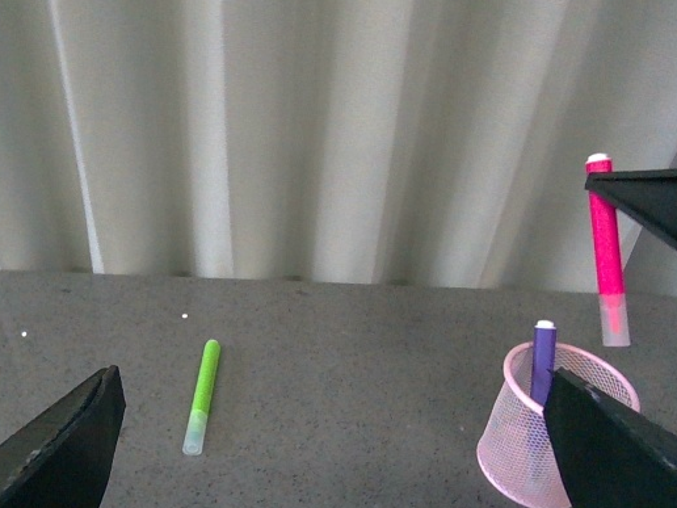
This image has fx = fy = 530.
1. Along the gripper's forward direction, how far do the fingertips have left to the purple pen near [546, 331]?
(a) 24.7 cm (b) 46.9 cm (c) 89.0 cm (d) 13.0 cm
a
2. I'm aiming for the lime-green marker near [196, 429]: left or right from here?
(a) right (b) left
b
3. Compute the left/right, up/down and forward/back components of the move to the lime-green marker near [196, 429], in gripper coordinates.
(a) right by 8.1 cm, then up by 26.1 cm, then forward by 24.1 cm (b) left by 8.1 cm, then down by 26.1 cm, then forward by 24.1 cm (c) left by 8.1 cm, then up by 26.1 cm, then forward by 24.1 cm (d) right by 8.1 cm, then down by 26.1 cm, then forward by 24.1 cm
b
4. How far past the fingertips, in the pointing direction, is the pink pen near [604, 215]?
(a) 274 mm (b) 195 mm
b
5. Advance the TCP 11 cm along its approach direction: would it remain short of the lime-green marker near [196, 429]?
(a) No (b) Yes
b
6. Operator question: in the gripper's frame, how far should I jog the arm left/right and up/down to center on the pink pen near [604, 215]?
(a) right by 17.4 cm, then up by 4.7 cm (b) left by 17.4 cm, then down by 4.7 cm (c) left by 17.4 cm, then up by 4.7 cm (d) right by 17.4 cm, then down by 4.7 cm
d
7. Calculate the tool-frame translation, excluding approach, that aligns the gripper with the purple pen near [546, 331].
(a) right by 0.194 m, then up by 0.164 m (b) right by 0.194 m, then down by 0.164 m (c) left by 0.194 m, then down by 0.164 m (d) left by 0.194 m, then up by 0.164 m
b
